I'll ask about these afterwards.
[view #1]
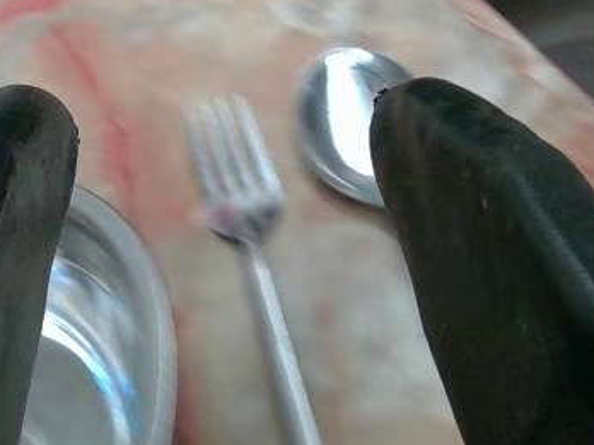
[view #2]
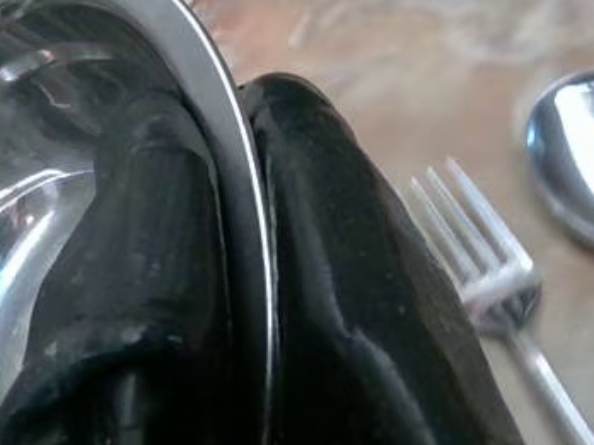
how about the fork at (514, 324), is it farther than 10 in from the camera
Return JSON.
{"value": false}
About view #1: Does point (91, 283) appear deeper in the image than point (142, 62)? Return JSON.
{"value": false}
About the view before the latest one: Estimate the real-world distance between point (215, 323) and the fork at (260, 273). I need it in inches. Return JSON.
{"value_in": 0.7}
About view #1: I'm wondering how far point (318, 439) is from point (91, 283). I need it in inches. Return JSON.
{"value_in": 2.7}
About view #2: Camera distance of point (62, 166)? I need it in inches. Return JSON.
{"value_in": 6.2}
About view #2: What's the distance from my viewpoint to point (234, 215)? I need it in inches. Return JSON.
{"value_in": 2.8}
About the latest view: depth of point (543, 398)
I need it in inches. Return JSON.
{"value_in": 6.1}
